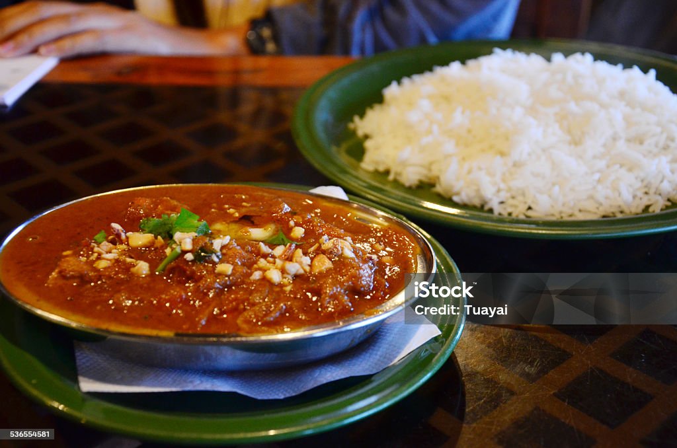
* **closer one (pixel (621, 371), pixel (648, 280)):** pixel (621, 371)
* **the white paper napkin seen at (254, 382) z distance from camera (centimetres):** 41.1
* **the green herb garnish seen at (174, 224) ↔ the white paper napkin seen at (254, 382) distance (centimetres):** 8.2
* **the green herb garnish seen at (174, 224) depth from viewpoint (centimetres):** 43.7
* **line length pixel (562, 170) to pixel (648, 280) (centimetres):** 10.8
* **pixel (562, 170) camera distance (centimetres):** 59.7
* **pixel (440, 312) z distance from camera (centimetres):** 44.5
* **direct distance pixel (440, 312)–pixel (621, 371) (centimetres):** 8.7
